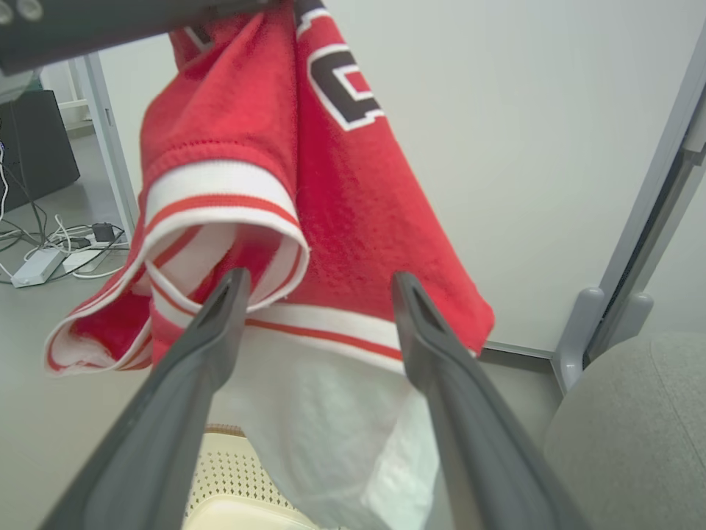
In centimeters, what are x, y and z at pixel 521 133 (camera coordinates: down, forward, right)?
(-19.9, 55.8, 25.4)

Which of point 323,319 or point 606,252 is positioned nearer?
point 323,319

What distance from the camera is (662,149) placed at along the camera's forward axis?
1.740 ft

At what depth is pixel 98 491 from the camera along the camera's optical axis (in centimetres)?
4.9

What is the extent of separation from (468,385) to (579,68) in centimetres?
59.5

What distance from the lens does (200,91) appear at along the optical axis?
0.093m

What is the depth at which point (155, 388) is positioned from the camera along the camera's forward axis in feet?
0.213

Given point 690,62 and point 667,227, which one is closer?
point 690,62

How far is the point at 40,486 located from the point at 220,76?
763mm

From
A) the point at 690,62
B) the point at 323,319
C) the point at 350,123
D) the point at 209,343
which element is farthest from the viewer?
the point at 690,62

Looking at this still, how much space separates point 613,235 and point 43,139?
2131 millimetres

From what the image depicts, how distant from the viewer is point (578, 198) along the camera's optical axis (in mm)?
588

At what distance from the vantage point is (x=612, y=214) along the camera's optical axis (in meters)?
0.590

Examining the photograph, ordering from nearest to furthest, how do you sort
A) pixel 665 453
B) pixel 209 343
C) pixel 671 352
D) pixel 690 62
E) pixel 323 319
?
1. pixel 209 343
2. pixel 323 319
3. pixel 665 453
4. pixel 671 352
5. pixel 690 62

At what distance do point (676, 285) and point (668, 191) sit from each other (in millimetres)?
177

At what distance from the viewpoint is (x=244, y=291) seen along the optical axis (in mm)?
94

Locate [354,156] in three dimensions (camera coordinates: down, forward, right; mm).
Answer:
(-33, 108, 0)

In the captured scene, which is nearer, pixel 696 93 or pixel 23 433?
pixel 696 93

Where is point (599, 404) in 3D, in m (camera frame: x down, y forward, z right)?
(0.153, 0.406, 0.269)

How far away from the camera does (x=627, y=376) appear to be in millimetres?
393

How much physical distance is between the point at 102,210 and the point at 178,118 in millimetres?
1716

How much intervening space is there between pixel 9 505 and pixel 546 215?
38.58 inches

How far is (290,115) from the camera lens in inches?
4.10
